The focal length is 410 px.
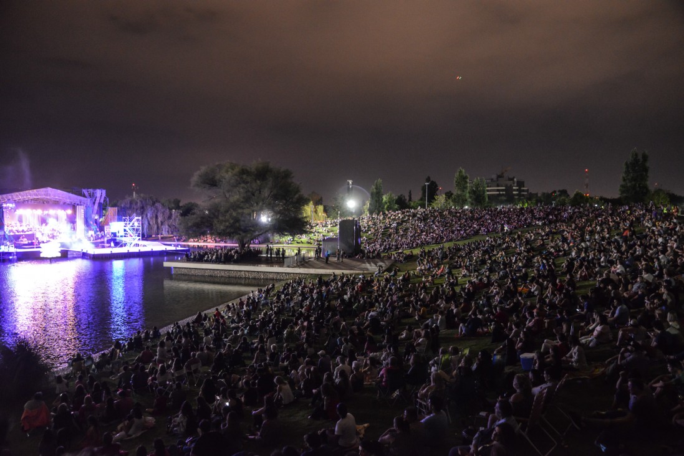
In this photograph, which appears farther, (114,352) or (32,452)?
(114,352)

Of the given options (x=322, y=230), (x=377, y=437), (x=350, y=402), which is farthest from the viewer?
(x=322, y=230)

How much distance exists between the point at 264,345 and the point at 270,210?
37.8 meters

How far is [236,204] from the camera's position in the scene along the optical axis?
4791 centimetres

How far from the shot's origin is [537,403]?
5902 millimetres

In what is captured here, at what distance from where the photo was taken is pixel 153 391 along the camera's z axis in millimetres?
10594

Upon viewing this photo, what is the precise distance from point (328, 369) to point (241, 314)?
11039 millimetres

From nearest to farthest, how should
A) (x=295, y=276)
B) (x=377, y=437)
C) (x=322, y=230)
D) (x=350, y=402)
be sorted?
(x=377, y=437) < (x=350, y=402) < (x=295, y=276) < (x=322, y=230)

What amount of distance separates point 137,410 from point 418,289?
13111 mm

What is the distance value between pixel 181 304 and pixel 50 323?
311 inches

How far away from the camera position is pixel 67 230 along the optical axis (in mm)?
75188

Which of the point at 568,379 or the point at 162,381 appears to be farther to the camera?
the point at 162,381

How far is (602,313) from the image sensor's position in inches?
418

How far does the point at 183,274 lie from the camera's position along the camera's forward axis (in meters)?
42.3

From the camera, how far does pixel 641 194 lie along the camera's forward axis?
220 ft

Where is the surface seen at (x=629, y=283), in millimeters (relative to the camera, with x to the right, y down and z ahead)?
(8906, 1729, 12836)

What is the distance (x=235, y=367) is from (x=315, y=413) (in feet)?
16.3

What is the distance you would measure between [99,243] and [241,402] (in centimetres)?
7370

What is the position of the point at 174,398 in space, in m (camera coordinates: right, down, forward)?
(-3.63, 3.70, 8.98)

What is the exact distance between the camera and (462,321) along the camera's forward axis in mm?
12289

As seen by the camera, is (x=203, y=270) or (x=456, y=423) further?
(x=203, y=270)

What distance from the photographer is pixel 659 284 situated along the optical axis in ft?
39.1

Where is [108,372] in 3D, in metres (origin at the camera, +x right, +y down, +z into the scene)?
(-7.51, 4.63, 13.30)
